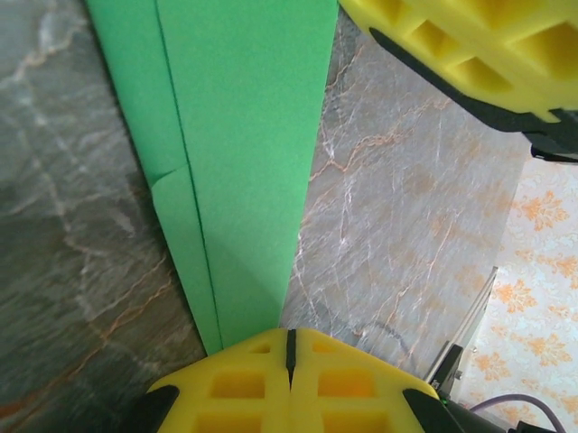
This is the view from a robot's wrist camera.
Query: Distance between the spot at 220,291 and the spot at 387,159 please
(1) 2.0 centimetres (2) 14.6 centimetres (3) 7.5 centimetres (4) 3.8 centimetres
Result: (3) 7.5 centimetres
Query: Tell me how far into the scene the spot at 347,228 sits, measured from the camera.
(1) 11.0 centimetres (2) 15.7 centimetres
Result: (1) 11.0 centimetres
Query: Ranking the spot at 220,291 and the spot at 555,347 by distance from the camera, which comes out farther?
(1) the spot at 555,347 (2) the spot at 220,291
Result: (1) the spot at 555,347
